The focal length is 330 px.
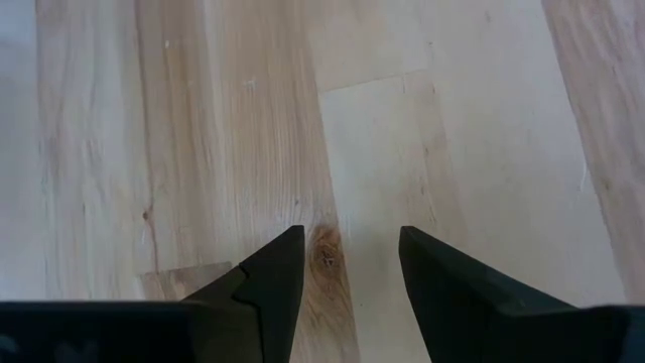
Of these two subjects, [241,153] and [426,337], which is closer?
[426,337]

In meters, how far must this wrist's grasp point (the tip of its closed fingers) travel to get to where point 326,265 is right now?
0.02

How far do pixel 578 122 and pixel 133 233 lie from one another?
0.570 ft

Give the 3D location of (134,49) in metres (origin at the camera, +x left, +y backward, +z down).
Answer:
(0.086, -0.146, -0.061)

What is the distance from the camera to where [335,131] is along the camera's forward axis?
0.13m

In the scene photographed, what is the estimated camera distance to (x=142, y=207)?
135 mm

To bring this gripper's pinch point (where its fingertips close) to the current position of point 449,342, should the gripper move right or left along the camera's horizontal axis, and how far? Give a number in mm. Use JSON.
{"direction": "right", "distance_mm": 18}

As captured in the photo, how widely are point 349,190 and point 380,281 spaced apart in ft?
0.11

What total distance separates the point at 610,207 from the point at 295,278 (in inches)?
4.17

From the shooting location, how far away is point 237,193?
12.9 centimetres

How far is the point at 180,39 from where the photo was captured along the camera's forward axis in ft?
0.47

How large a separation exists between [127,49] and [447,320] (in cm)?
16.6

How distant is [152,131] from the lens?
0.456 feet

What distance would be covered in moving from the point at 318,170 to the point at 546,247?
0.08 metres

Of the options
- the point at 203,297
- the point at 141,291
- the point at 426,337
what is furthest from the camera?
the point at 141,291

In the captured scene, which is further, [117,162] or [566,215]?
[117,162]

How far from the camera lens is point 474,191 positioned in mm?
115

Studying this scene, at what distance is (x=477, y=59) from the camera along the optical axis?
0.395 ft

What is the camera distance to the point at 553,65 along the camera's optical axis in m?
0.12

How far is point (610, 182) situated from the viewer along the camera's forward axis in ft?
0.35

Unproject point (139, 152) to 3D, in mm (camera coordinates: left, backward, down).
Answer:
(79, -139, -14)

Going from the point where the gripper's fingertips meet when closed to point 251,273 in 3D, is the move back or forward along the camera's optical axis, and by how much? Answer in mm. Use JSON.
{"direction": "back", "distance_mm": 38}

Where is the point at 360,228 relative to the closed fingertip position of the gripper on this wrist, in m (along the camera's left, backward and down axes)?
(-0.003, -0.010, -0.003)

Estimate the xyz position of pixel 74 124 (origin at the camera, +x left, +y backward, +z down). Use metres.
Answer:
(0.113, -0.146, -0.027)

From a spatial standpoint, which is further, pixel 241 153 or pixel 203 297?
pixel 241 153

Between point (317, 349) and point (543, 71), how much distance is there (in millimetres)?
129

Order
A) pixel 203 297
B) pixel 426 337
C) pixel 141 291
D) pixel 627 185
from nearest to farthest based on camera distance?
pixel 203 297 → pixel 426 337 → pixel 627 185 → pixel 141 291
